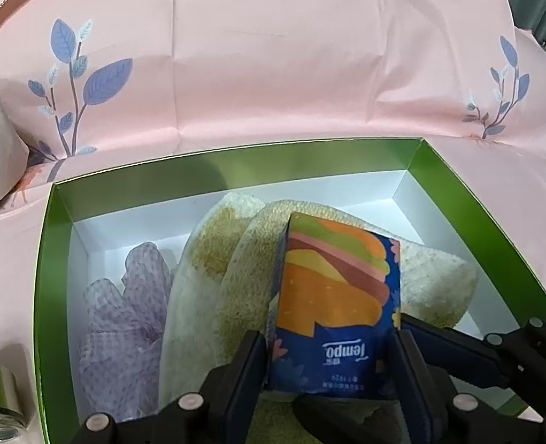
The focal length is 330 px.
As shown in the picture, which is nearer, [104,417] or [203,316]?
[104,417]

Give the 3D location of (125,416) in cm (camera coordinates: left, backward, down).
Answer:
(7.2, -12.0, 8.4)

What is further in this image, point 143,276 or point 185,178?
point 185,178

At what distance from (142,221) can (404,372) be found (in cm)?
18.0

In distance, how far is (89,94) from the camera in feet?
0.92

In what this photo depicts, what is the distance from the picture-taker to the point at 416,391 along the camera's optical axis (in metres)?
0.07

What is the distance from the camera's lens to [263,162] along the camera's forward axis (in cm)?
20.6

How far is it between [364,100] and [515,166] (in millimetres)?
253

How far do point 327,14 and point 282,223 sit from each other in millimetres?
289

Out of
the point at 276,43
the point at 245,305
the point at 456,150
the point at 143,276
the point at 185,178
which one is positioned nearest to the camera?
the point at 245,305

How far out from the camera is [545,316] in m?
0.14

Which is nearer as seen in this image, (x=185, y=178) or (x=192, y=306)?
(x=192, y=306)

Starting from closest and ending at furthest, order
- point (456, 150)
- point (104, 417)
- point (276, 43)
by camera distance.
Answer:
point (104, 417), point (276, 43), point (456, 150)

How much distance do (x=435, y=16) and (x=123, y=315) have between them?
48.6 centimetres

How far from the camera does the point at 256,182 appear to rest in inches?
8.53

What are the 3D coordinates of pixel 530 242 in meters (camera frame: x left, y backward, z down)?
(-0.274, -0.273, 0.015)

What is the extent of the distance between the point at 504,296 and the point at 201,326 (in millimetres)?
191

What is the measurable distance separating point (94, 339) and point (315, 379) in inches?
4.36

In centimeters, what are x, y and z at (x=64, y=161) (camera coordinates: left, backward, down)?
(21.9, -28.7, -6.7)

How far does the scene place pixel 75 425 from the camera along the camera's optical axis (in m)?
0.10

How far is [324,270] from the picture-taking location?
0.390ft

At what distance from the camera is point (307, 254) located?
4.79 inches

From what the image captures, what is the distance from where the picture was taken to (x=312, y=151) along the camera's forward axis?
21.3cm
